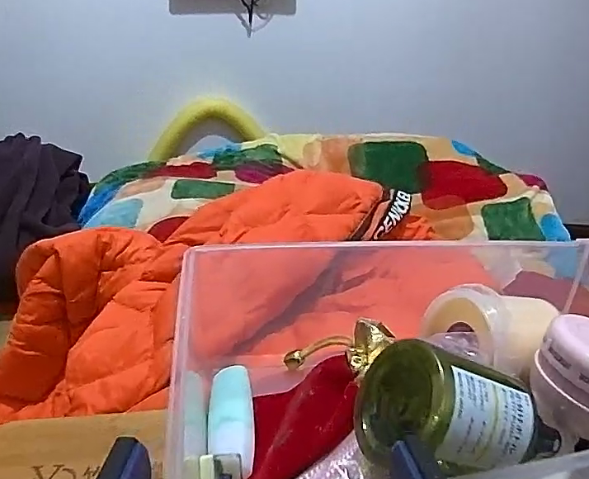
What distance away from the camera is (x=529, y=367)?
225mm

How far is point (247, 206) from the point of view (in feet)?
1.302

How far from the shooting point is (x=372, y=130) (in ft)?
6.047

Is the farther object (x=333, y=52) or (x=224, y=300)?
(x=333, y=52)

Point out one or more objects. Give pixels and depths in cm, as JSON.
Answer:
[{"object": "orange padded jacket", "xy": [140, 288], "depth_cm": 38.0}]

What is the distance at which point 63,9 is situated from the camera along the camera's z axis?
1.459 meters

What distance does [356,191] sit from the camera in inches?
18.00

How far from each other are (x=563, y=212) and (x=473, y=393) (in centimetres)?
235.8

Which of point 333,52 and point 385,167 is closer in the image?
point 385,167

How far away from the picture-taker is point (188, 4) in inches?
60.66

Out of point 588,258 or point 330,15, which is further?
point 330,15

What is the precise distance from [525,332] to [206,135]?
1611mm

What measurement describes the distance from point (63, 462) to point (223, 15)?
5.308 ft

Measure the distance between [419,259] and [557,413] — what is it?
0.393 ft

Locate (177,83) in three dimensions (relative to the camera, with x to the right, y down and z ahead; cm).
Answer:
(-38.9, -54.1, 165.2)

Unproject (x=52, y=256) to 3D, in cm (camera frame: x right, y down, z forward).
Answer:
(-20.5, 0.9, 39.7)

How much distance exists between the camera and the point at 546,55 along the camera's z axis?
1.779 metres

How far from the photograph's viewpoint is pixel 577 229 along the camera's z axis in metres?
2.160
